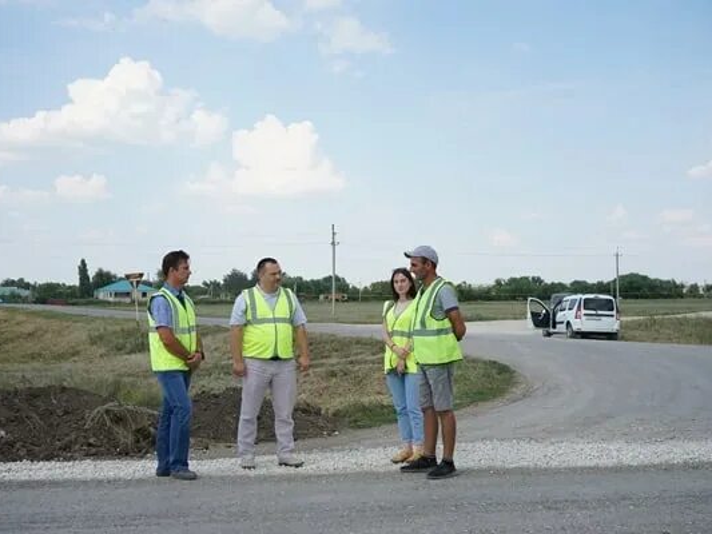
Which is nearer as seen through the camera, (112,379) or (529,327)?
(112,379)

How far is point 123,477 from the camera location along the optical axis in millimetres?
7217

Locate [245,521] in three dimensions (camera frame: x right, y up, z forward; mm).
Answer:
(-743, -1705, 5756)

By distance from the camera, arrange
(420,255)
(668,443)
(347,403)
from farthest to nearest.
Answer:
(347,403) → (668,443) → (420,255)

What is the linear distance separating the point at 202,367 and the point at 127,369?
2.18 m

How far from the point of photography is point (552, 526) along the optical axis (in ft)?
18.4

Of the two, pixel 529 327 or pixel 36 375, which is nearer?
pixel 36 375

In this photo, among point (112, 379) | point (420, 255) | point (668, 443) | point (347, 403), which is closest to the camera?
point (420, 255)

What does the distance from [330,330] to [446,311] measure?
2610 cm

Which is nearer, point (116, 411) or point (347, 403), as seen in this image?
point (116, 411)

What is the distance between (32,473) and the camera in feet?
24.1

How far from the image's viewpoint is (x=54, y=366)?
26892 millimetres

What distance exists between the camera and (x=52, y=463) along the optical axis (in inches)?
312

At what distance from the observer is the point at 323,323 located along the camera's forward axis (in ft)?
137

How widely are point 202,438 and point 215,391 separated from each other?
13.7 ft

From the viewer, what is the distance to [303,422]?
11.5 metres

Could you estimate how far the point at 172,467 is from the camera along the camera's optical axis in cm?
725

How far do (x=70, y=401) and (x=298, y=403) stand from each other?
128 inches

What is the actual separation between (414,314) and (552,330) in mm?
25949

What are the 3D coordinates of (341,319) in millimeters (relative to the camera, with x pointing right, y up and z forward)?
(-821, -2948, 48024)

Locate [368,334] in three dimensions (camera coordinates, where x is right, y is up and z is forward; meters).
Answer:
(0.42, -2.37, 30.27)

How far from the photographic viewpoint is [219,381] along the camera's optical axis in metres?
18.8

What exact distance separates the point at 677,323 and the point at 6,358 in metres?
27.8
